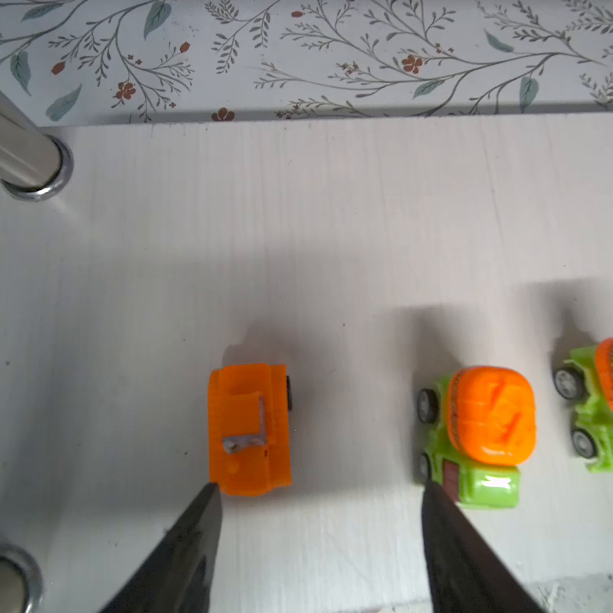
What is the projected distance from the fingertips to the orange vehicle @ (x=250, y=405) along the approach direction?
1.0 in

Where do I need to move, side to side and up and down, to be pointing at the orange vehicle @ (x=250, y=405)?
0.8 in left; 0.5 in up

